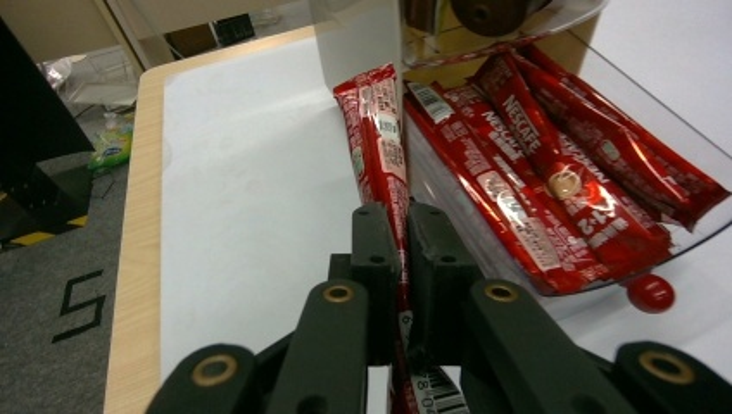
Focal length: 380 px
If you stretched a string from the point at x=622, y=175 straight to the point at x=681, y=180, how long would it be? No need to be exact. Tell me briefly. My estimate is 26 mm.
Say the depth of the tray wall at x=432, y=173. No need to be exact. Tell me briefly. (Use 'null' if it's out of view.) Its depth is about 196 mm.
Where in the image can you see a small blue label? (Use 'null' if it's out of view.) null
